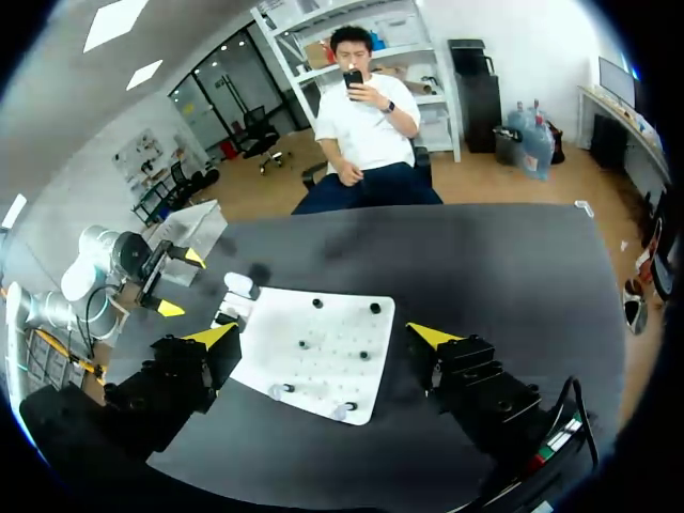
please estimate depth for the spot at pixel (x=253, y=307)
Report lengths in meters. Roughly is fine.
around 0.35 m
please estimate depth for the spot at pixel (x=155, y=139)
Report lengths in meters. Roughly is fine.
around 3.02 m
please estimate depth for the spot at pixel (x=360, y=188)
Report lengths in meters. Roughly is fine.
around 0.91 m
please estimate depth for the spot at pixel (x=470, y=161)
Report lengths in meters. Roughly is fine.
around 1.50 m
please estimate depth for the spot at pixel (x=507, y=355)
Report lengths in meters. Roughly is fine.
around 0.17 m
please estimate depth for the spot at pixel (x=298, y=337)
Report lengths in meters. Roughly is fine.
around 0.28 m
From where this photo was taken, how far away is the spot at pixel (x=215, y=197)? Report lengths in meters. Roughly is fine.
around 3.09 m
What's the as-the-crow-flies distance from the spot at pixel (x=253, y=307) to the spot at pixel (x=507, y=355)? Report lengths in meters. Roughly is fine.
around 0.36 m
